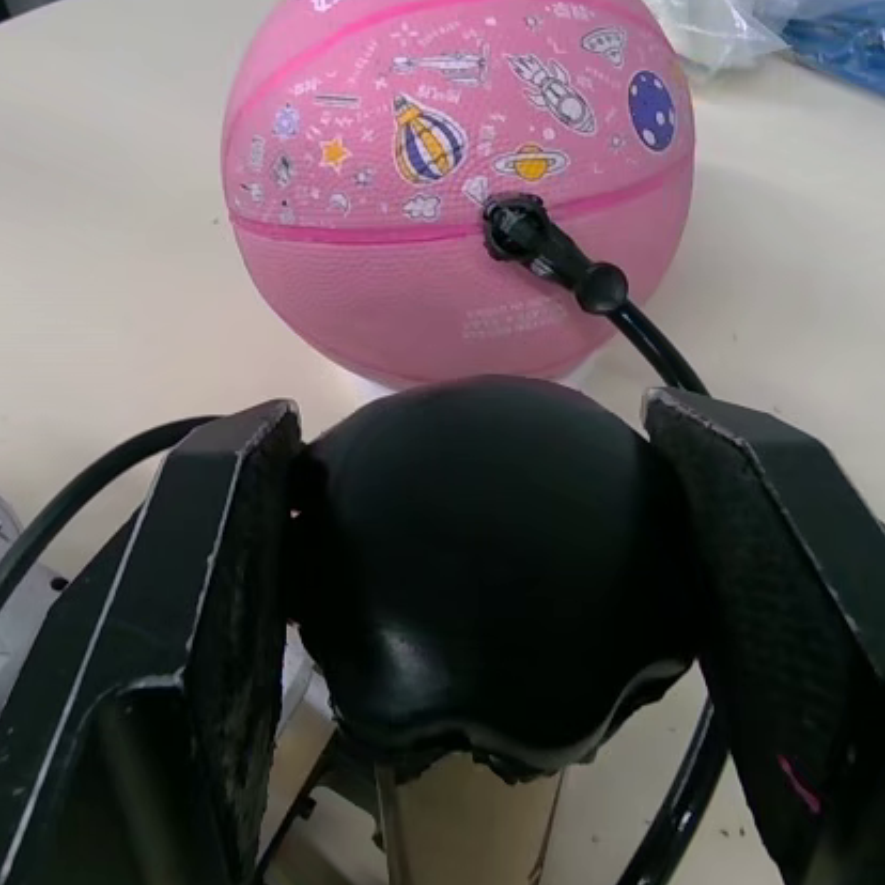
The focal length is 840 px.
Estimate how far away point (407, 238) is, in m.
0.261
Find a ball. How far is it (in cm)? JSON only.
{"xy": [458, 63], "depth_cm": 25.4}
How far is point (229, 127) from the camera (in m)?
0.301
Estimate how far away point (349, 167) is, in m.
0.261
